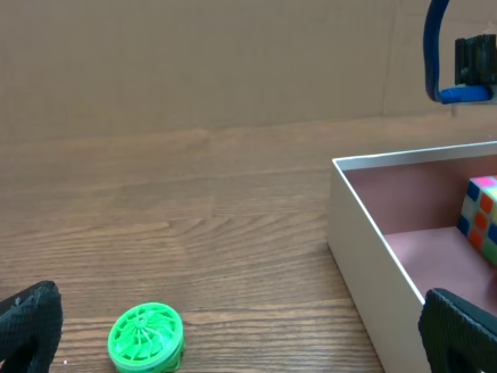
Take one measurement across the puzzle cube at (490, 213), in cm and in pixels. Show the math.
True size ≈ 7.2 cm
Opposite edges: (488, 259), (493, 176)
Size in pixels = √((493 - 488)² + (259 - 176)²) = 83 px
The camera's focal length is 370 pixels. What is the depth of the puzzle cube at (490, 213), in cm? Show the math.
Depth = focal length × true size / size in pixels = 370 × 7.2 / 83 = 32.1 cm
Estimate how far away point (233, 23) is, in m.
0.53
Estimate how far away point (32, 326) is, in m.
0.08
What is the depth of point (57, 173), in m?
0.51
